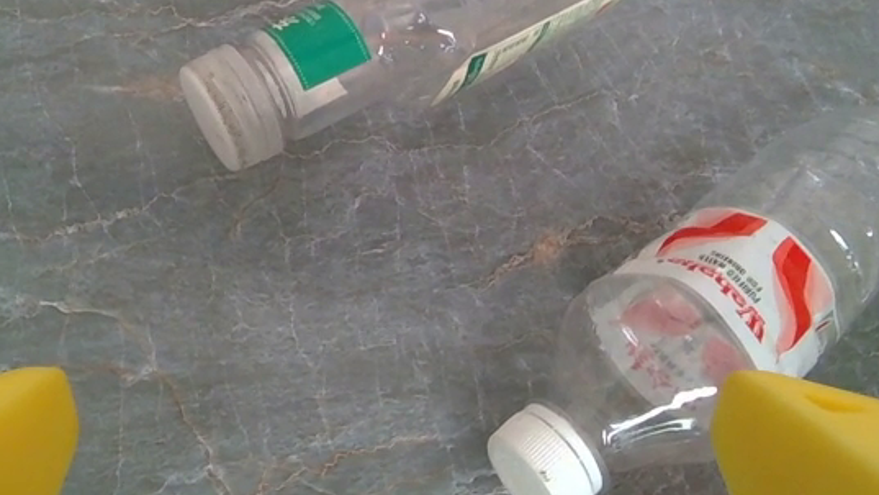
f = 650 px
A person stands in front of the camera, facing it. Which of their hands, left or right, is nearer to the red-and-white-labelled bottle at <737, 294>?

Left

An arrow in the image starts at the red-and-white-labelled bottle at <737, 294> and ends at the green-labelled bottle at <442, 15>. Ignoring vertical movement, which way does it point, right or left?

Left

